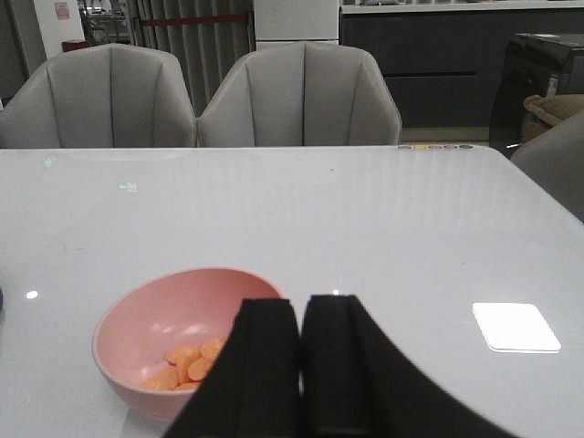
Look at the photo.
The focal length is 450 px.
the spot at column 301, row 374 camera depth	9.4 centimetres.
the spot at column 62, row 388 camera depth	34.2 centimetres.
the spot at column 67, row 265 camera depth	50.2 centimetres.
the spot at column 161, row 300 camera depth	35.9 centimetres.
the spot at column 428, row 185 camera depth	69.1 centimetres.
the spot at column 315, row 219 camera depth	59.1 centimetres.
